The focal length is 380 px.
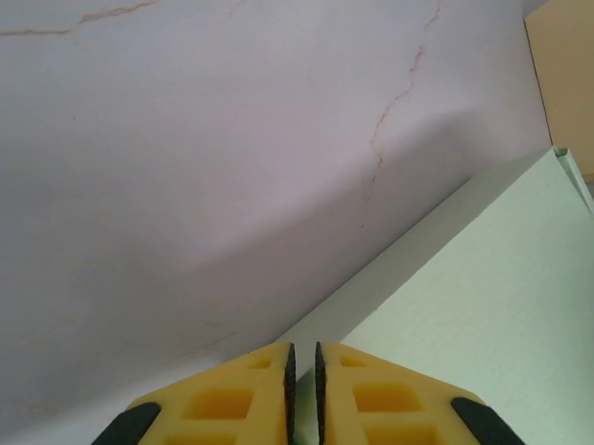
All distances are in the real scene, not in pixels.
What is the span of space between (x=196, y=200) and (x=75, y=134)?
4.3cm

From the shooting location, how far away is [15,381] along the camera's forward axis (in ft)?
0.351

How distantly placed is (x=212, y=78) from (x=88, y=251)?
0.247 ft

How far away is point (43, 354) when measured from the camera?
11.0cm

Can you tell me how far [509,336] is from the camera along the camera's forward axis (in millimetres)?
124

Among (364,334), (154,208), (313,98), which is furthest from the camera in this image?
(313,98)

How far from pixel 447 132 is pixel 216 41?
4.54 inches

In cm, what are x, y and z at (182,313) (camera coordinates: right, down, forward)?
(-3.8, 3.0, 12.6)

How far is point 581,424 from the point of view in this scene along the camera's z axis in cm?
13.5

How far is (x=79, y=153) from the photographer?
12.1 centimetres

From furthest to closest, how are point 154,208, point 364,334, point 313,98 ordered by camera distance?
point 313,98 > point 154,208 > point 364,334

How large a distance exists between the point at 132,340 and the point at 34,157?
0.065m

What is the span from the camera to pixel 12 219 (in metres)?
0.112

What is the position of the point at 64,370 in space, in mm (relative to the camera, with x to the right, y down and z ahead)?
(-69, 44, 112)

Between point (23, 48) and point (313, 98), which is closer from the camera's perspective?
point (23, 48)

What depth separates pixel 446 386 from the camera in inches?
2.67

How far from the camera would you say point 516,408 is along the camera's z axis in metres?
0.122

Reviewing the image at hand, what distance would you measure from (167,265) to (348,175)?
0.080 m

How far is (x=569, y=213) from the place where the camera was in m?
0.146

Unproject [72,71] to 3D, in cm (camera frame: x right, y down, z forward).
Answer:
(-7.4, -5.0, 12.3)

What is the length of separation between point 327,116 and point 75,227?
0.338 feet

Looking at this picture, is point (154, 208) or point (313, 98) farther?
point (313, 98)

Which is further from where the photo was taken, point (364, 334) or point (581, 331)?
point (581, 331)
